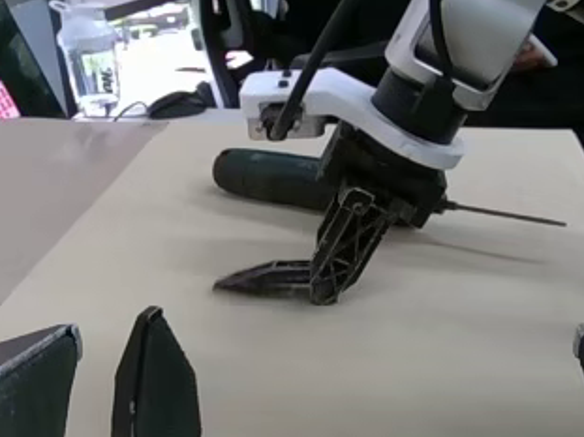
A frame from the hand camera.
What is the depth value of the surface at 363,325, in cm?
41.5
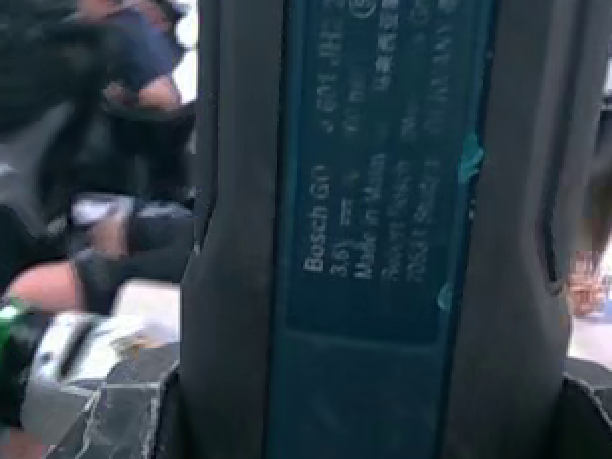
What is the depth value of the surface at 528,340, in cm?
6.9
